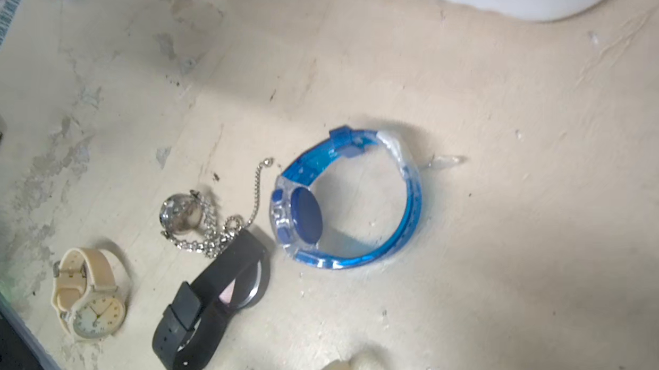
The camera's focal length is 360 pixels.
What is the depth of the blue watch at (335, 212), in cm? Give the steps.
Real size ≈ 7.6 cm
Edges: (287, 252), (408, 155)
Apparent size = sqrt((408 - 287)^2 + (252 - 155)^2) = 155 px
Distance from the camera = focal length * real size / apparent size = 360 * 7.6 / 155 = 17.7 cm
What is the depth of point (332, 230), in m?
0.209
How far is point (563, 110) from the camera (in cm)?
17.0
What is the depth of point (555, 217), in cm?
16.3
